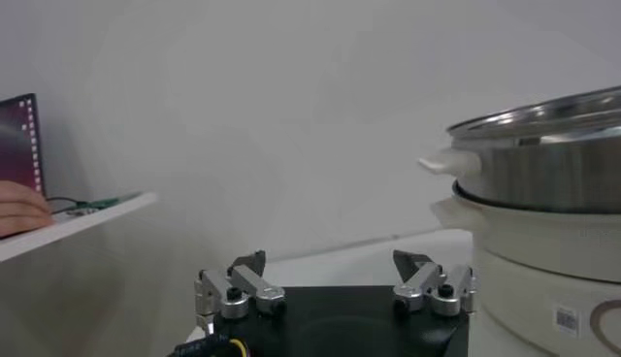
**Could you estimate how far the steamer near column 543, row 165 is from the camera?
(A) 9.9 inches
(B) 2.6 inches
(C) 5.1 inches
(D) 19.4 inches**
A

**depth from camera for the spot at column 532, row 224
(A) 10.7 inches
(B) 6.3 inches**
A

**Please verify whether the lens is less than 34 inches from the spot at column 316, row 177.
(A) No
(B) Yes**
B

**What's the camera's distance to the spot at column 243, row 195?
(A) 8.0 inches
(B) 50.4 inches
(C) 14.8 inches
(D) 27.3 inches**
D

**Would the spot at column 585, row 133 be farther from the viewpoint than the spot at column 280, row 265?
(A) Yes
(B) No**
B

**From where this photo was taken, how far away is the spot at column 194, row 246?
(A) 46.5 inches
(B) 28.6 inches**
B

